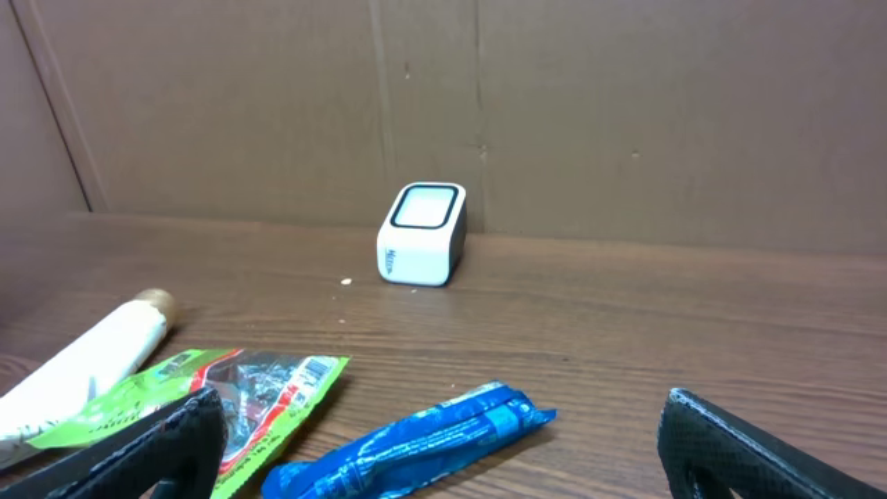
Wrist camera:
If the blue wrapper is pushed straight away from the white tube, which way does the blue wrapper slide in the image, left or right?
right

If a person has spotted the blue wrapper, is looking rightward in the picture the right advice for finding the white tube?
no

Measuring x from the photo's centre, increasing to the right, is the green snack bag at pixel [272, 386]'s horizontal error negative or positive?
negative

